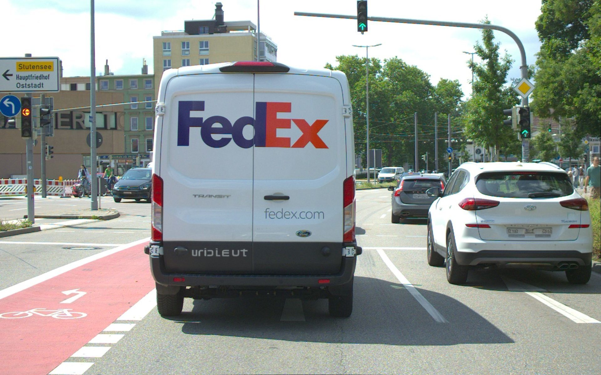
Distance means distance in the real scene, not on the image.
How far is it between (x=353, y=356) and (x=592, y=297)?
204 inches

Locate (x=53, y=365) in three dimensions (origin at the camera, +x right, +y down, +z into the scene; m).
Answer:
(-1.90, 1.40, 8.30)

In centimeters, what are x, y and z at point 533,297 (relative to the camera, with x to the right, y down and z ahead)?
(287, 137, 1306)

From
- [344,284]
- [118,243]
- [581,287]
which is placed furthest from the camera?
[118,243]

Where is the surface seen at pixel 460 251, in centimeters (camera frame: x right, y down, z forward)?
(212, 88, 1406)

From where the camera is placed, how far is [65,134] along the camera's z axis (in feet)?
260

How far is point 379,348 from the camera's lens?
9.28 metres

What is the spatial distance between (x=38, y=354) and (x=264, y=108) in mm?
2968

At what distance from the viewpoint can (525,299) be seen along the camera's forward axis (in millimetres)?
12826

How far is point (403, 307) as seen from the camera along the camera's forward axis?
468 inches

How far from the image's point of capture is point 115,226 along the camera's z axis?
2791 cm

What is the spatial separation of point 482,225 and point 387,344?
4.35m

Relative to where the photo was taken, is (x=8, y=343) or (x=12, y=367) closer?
(x=12, y=367)

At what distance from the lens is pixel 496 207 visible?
13.4 meters

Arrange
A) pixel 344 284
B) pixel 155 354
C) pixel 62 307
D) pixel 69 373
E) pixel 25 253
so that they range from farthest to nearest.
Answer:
1. pixel 25 253
2. pixel 62 307
3. pixel 344 284
4. pixel 155 354
5. pixel 69 373

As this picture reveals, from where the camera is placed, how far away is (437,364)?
27.9 ft

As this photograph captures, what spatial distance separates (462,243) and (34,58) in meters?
18.0

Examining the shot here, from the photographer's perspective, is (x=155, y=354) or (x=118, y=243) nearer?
(x=155, y=354)

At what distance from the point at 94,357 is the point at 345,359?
6.63ft

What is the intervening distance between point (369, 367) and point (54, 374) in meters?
2.42

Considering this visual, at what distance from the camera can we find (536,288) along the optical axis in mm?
13960

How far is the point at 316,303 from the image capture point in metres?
10.9

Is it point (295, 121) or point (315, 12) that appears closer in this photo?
point (295, 121)
